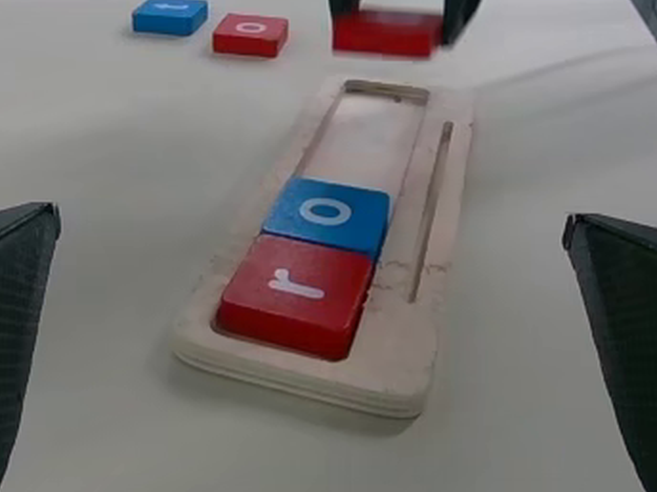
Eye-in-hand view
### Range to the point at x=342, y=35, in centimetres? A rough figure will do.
Approximately 28cm

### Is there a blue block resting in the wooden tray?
Yes, a blue block is resting in the tray.

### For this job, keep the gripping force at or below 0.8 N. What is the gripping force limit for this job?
0.8 N

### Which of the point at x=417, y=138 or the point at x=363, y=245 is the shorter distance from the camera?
The point at x=363, y=245

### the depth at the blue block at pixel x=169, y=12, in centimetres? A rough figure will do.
Approximately 32cm

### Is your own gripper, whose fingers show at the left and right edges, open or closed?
Your question is about my gripper, and it is open.

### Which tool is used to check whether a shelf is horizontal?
A spirit level

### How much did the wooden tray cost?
Can't tell from the photo.

